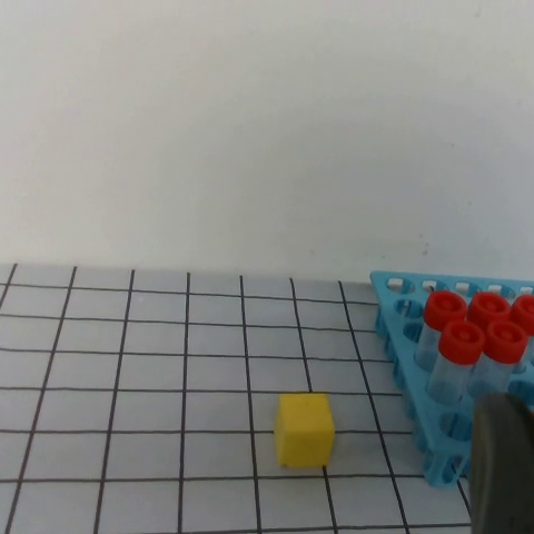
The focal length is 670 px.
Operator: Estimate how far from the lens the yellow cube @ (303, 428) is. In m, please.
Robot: 0.479
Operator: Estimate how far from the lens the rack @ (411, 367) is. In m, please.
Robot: 0.538
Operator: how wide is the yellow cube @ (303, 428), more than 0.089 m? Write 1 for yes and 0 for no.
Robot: 0
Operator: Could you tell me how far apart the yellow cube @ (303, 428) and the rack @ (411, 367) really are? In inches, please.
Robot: 4.2
